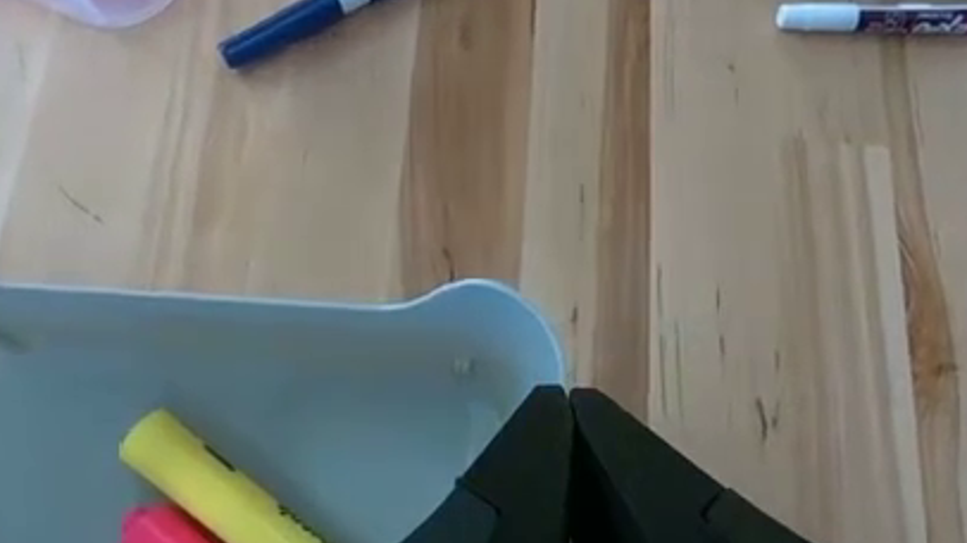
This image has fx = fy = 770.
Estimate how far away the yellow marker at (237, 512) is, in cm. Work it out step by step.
Real span ≈ 1.7 cm
Opposite edges: (218, 537), (258, 487)
Span in pixels = √((258 - 218)² + (537 - 487)²) = 64 px
Depth = focal length · real span / span in pixels = 770 · 1.7 / 64 = 20.5 cm
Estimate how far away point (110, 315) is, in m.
0.214
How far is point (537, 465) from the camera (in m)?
0.079
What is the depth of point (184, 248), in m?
0.261
